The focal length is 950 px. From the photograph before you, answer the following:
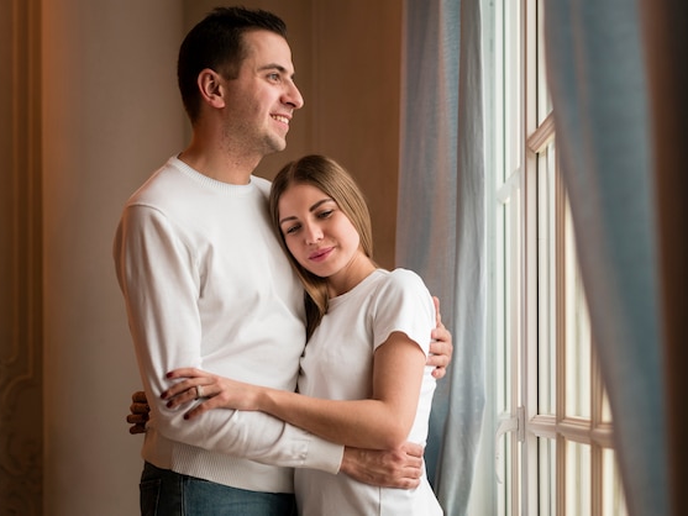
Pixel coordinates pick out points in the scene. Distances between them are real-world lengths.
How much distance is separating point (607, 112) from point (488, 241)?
55.2 inches

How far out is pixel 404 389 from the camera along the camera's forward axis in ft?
5.93

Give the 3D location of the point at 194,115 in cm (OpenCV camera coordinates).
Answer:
(-34, -33, 218)

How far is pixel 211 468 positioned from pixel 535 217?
91cm

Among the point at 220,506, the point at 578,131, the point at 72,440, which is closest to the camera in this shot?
the point at 578,131

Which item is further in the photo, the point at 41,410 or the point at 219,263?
the point at 41,410

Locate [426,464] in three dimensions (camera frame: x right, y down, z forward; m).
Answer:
(0.21, 0.52, 2.39)

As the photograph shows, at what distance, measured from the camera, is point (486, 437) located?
2.23 meters

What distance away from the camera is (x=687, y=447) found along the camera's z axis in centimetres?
80

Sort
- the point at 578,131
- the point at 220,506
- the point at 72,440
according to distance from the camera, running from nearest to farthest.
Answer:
the point at 578,131
the point at 220,506
the point at 72,440

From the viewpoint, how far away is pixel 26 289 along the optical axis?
3802 millimetres

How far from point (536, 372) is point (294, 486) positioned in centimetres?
63

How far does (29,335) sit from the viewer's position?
3.79m

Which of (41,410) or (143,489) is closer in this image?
(143,489)

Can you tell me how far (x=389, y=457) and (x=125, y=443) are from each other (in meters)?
2.36

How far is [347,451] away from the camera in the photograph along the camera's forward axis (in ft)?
6.05

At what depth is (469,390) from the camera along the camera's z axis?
2195mm

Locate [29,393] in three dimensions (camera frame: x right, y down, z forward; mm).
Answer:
(-1269, 545, 3794)

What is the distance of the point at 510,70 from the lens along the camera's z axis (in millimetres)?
2525

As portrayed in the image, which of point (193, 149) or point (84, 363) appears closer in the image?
point (193, 149)

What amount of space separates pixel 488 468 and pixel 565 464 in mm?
361

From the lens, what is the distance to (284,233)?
2.06 m

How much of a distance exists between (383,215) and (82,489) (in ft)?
5.43
